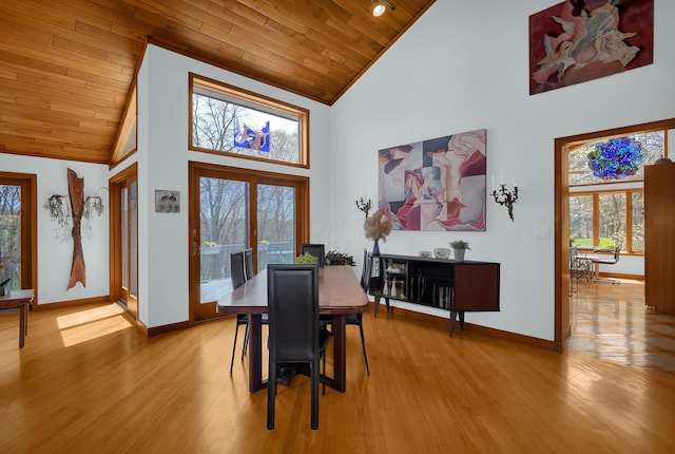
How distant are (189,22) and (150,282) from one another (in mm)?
2912

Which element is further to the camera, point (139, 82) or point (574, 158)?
point (574, 158)

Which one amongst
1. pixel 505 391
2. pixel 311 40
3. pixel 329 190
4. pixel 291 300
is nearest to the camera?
pixel 291 300

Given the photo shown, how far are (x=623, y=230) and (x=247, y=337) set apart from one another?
8.97 m

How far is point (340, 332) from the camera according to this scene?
2.49 meters

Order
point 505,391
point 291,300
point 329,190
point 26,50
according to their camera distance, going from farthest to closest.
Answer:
point 329,190 > point 26,50 > point 505,391 > point 291,300

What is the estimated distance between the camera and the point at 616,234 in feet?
25.8

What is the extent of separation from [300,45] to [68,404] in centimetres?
445

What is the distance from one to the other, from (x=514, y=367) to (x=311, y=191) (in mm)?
3725

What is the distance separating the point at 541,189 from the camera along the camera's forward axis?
3.45m

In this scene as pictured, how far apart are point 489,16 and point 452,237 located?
8.52ft

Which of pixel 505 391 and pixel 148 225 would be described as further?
pixel 148 225

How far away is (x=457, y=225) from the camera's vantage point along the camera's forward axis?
13.4ft

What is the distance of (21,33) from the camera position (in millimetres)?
3223

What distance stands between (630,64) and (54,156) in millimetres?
7069

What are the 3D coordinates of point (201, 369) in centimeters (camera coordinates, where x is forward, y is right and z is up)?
(291, -120, -125)

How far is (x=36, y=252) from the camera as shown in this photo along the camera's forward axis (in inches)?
187

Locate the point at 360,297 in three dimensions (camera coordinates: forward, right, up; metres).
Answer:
(2.25, 0.16, -0.48)

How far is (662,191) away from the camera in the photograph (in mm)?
4781

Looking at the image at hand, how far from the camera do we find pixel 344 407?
230 cm

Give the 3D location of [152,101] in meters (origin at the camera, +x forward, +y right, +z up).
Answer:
(3.74, -2.10, 1.42)

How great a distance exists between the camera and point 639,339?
142 inches

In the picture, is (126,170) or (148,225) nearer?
(148,225)
